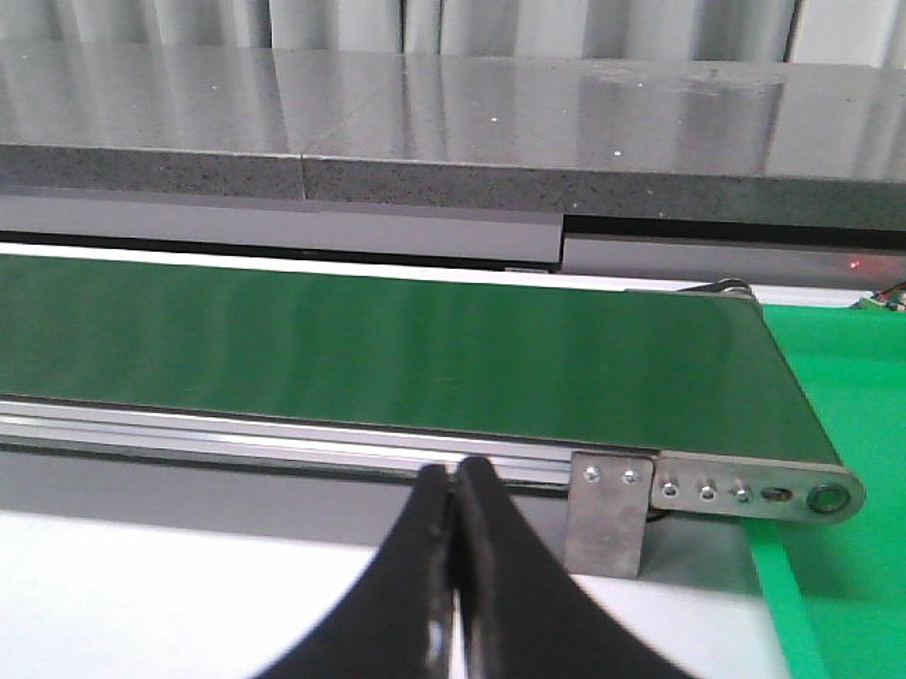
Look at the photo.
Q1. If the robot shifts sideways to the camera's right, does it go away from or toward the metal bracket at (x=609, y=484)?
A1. Toward

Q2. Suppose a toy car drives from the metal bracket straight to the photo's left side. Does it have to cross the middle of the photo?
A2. Yes

